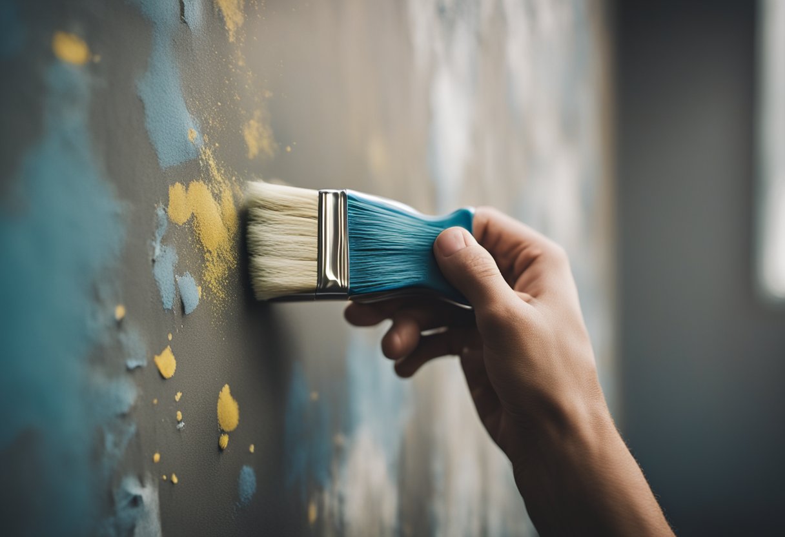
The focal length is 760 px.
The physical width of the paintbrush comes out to 6.2 cm.
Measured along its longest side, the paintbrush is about 12.9 cm.
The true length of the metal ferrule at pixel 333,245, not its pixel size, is 6.3 cm.
